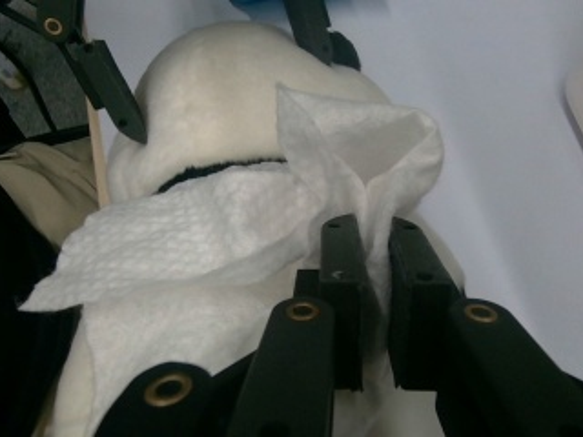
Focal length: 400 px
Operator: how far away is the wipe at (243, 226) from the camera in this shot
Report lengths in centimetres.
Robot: About 12.6 cm.
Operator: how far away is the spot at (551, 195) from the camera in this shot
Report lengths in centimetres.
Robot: About 24.9 cm.
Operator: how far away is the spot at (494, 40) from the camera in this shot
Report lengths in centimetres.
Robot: About 29.7 cm.
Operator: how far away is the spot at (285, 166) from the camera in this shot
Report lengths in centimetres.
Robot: About 13.5 cm.
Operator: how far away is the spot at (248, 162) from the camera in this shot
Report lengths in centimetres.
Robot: About 14.8 cm.
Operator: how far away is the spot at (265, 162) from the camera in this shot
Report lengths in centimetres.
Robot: About 14.5 cm.
